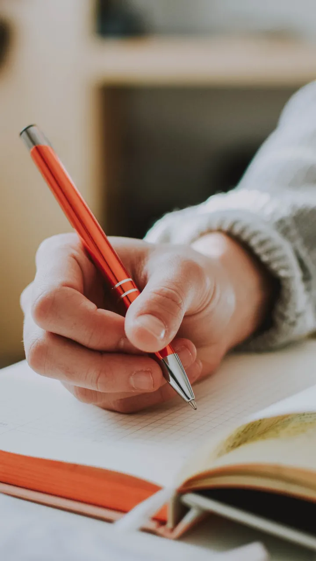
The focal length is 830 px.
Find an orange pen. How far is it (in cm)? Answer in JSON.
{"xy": [99, 246], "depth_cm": 32.6}
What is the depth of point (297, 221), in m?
0.420
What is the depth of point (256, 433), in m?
0.264
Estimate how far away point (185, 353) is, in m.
0.320
